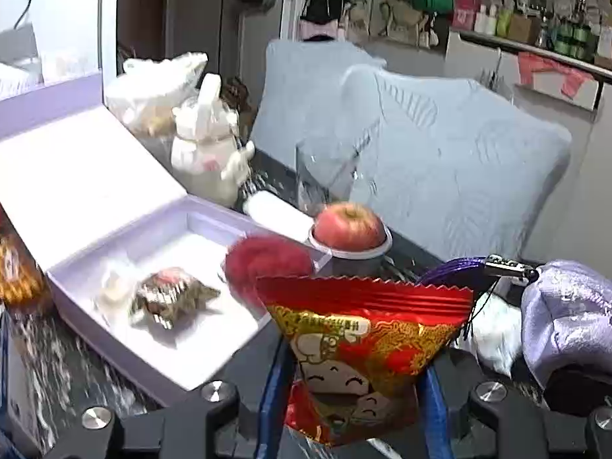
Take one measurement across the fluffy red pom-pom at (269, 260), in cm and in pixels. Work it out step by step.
Actual size ≈ 8.6 cm
Edges: (231, 288), (296, 242)
Size in pixels = √((296 - 231)² + (288 - 242)²) = 80 px
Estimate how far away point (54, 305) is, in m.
0.36
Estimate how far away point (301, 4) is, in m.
1.99
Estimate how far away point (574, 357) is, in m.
0.10
